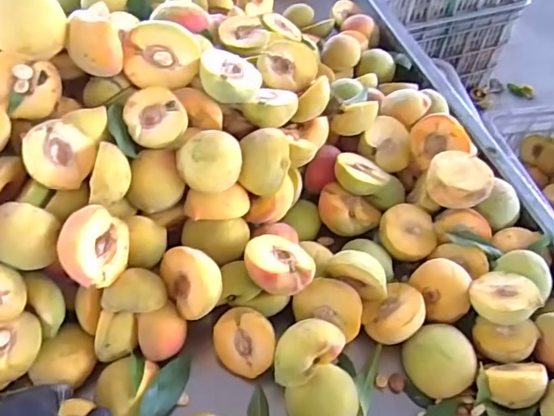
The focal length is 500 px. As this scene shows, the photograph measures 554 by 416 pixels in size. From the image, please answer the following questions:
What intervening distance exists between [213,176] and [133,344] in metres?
0.163

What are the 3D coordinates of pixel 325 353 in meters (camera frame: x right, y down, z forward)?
(0.040, 0.121, 0.417)

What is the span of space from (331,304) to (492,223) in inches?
8.47

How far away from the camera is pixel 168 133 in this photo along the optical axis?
18.09 inches

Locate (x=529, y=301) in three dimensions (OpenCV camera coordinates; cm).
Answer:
(22.9, 8.5, 45.2)

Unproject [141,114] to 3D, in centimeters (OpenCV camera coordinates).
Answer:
(-12.5, -8.6, 45.9)

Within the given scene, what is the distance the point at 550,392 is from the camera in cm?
43.2

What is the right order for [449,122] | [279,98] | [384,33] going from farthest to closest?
[384,33] → [449,122] → [279,98]

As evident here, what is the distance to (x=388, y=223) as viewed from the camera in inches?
20.97

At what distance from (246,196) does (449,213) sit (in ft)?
0.745

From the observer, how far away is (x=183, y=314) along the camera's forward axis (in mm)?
450

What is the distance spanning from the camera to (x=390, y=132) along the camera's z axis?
0.599 metres

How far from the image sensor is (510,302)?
45.6cm

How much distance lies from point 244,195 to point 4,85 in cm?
23.4

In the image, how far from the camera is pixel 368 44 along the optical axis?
30.51 inches

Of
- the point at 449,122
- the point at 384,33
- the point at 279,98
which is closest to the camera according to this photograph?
the point at 279,98

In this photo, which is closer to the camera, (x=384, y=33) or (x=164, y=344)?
(x=164, y=344)

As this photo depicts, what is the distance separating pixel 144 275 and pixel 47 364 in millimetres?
115

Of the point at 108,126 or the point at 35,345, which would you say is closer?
the point at 35,345

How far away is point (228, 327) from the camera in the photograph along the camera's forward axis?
0.450 metres

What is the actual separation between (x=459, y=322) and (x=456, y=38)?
933mm

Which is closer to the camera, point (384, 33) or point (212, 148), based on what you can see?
point (212, 148)

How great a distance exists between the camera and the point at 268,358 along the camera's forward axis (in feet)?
1.449
